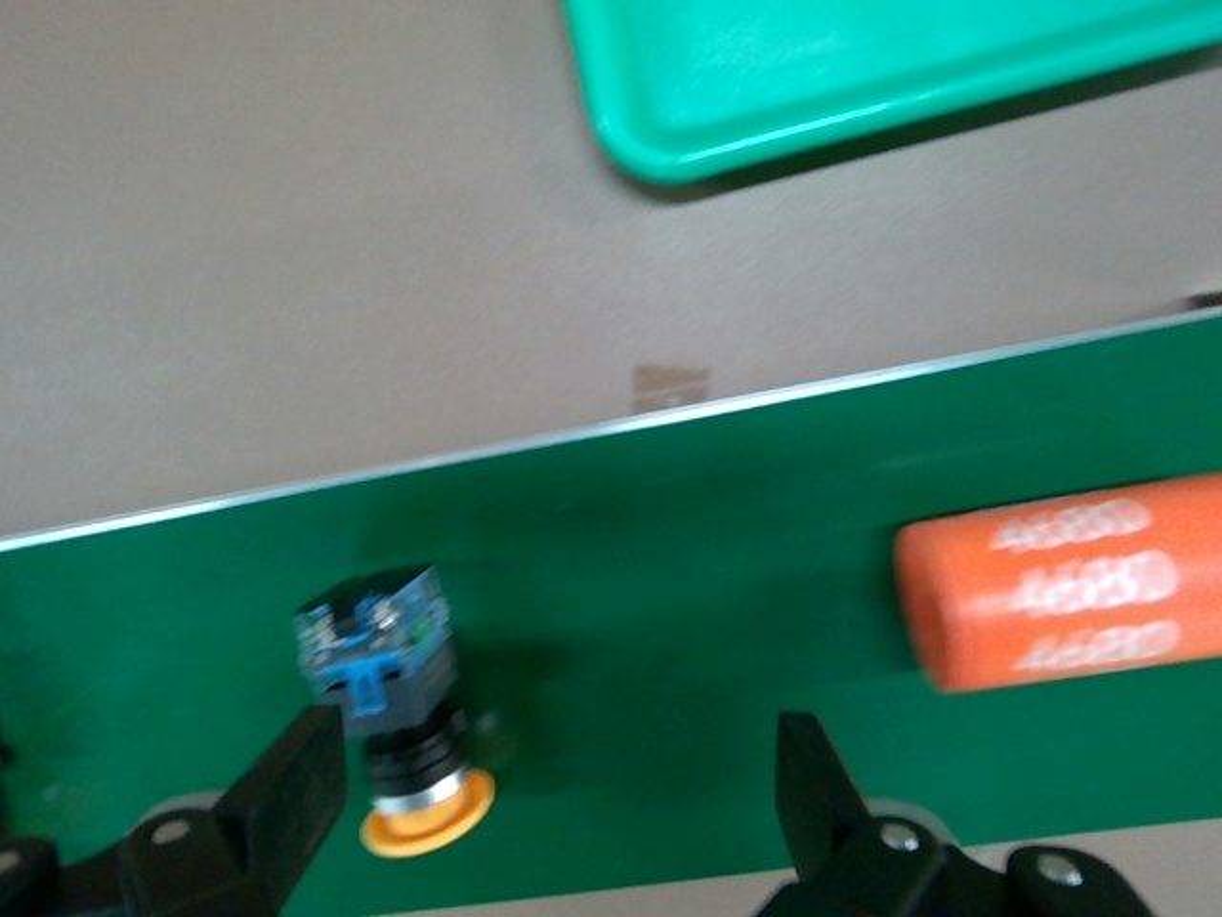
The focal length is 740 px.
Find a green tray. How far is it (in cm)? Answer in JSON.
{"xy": [663, 581], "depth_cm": 22.2}
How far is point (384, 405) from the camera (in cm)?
29.5
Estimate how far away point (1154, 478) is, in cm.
20.6
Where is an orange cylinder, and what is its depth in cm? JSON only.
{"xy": [1100, 581], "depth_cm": 18.5}
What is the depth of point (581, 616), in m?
0.226
